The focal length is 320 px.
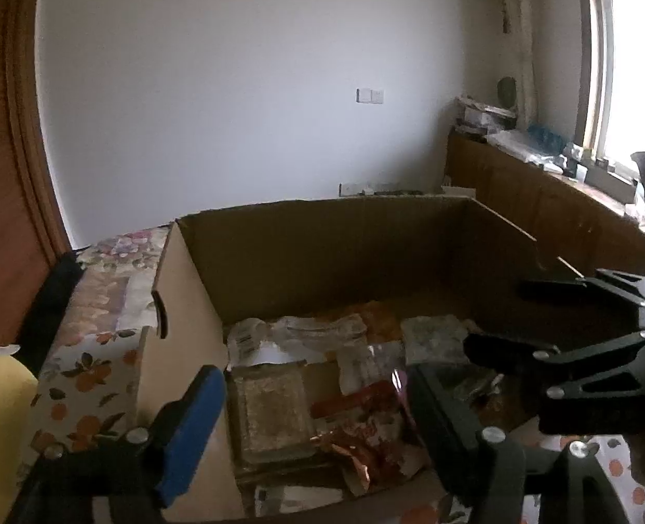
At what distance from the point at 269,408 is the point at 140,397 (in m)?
0.127

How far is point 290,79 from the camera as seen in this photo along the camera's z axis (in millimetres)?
1569

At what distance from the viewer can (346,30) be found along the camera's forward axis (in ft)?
4.840

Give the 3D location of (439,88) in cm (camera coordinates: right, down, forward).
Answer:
(75.8, -115.1, 177.4)

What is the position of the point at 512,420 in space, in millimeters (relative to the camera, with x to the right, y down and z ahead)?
(150, 120, 194)

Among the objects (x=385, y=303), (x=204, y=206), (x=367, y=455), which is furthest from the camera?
(x=204, y=206)

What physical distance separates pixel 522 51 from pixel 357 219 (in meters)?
2.028

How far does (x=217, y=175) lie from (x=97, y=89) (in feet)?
3.076

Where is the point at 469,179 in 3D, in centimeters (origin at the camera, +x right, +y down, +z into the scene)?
(93.3, -53.7, 183.8)

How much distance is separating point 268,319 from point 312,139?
1.661m

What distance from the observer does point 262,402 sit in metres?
0.222

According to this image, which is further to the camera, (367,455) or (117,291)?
(117,291)

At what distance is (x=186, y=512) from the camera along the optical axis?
3.45 inches

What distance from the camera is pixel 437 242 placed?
0.341 meters

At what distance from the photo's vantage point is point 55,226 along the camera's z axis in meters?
1.388

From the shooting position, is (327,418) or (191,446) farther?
(327,418)

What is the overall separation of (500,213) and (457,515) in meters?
1.800

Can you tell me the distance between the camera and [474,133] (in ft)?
5.703

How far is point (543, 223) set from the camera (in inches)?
51.83

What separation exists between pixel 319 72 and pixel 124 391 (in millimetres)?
1809

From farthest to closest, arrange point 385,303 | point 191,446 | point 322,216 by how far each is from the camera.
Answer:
1. point 385,303
2. point 322,216
3. point 191,446

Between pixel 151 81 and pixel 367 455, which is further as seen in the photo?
pixel 151 81

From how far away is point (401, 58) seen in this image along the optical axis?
1.631 meters
